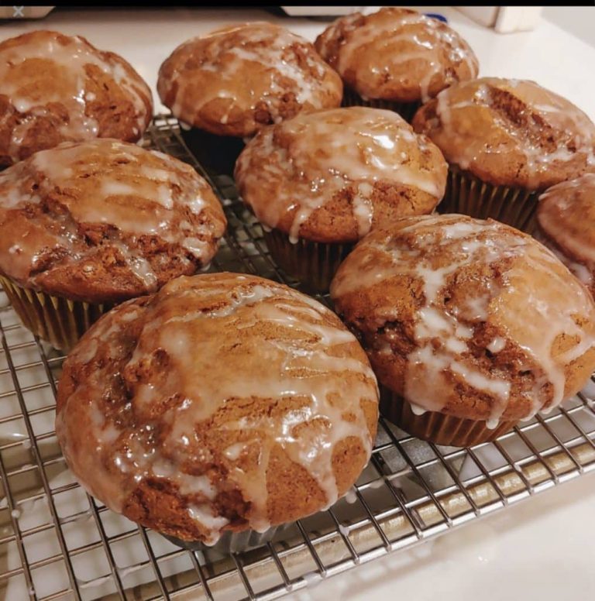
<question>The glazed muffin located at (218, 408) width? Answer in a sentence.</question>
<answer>Width-wise, the glazed muffin located at (218, 408) comes in at 85 millimeters.</answer>
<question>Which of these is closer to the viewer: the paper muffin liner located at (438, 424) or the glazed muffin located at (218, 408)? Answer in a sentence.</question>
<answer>In the depth comparison of the paper muffin liner located at (438, 424) and the glazed muffin located at (218, 408), the closer one is the glazed muffin.</answer>
